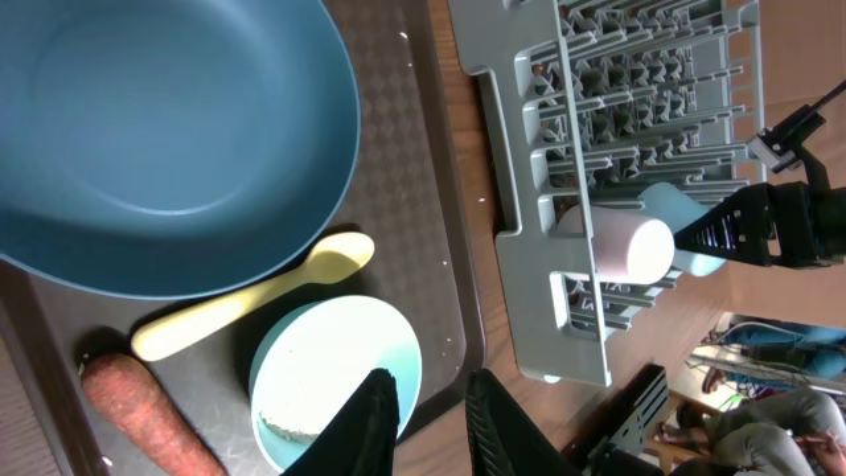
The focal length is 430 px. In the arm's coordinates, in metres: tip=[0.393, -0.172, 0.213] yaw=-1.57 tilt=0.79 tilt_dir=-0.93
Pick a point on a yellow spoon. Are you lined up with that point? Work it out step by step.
Yellow spoon: pixel (341, 251)
Going straight down, the gripper lands at: (224, 296)
Gap right in the picture ~ 0.087 m
Gap up in the picture ~ 0.020 m
Picture right, in the arm's axes = (cos(yaw), sin(yaw)) = (cos(-1.57), sin(-1.57)) = (0.001, -1.000)
Picture up, in the arm's axes = (-sin(yaw), cos(yaw)) = (1.000, 0.001)
Move = gap right * picture right + gap up * picture up = 0.087 * (0.001, -1.000) + 0.020 * (1.000, 0.001) = (0.020, -0.087) m
Target = tip + move = (0.393, -0.172) + (0.020, -0.087) = (0.413, -0.259) m
Length of the move = sqrt(0.020**2 + (-0.087)**2) = 0.089 m
Lined up (within 0.02 m)? 0.089 >= 0.02, so no
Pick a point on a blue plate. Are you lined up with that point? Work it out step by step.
Blue plate: pixel (180, 118)
Going straight down, the gripper lands at: (224, 296)
Gap right in the picture ~ -0.014 m
Gap up in the picture ~ 0.100 m
Picture right, in the arm's axes = (cos(yaw), sin(yaw)) = (cos(-1.57), sin(-1.57)) = (0.001, -1.000)
Picture up, in the arm's axes = (-sin(yaw), cos(yaw)) = (1.000, 0.001)
Move = gap right * picture right + gap up * picture up = -0.014 * (0.001, -1.000) + 0.100 * (1.000, 0.001) = (0.100, 0.014) m
Target = tip + move = (0.393, -0.172) + (0.100, 0.014) = (0.493, -0.158) m
Length of the move = sqrt(0.100**2 + 0.014**2) = 0.101 m
Lined up (within 0.02 m)? 0.101 >= 0.02, so no
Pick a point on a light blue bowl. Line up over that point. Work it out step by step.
Light blue bowl: pixel (348, 329)
Going straight down, the gripper lands at: (224, 296)
Gap right in the picture ~ 0.090 m
Gap up in the picture ~ -0.036 m
Picture right, in the arm's axes = (cos(yaw), sin(yaw)) = (cos(-1.57), sin(-1.57)) = (0.001, -1.000)
Picture up, in the arm's axes = (-sin(yaw), cos(yaw)) = (1.000, 0.001)
Move = gap right * picture right + gap up * picture up = 0.090 * (0.001, -1.000) + (-0.036) * (1.000, 0.001) = (-0.036, -0.090) m
Target = tip + move = (0.393, -0.172) + (-0.036, -0.090) = (0.357, -0.262) m
Length of the move = sqrt((-0.036)**2 + (-0.090)**2) = 0.097 m
Lined up before moving (within 0.02 m)? 0.097 >= 0.02, so no
